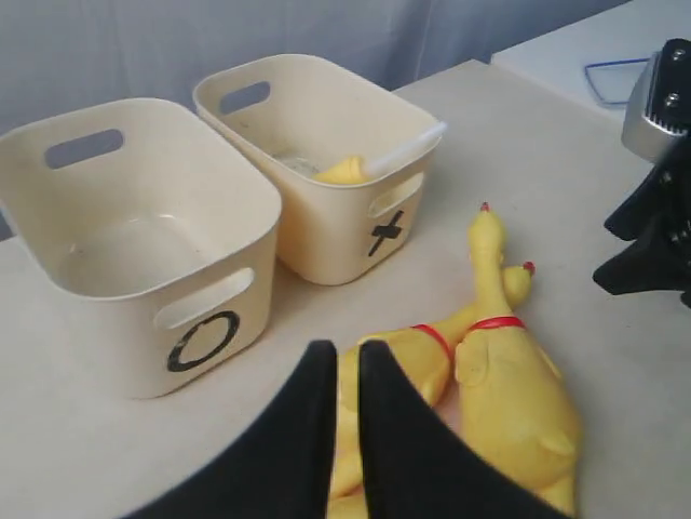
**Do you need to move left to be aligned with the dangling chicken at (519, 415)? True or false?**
False.

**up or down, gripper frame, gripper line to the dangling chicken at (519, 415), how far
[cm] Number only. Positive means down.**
18.4

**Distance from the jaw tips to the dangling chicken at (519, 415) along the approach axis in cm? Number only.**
21.3

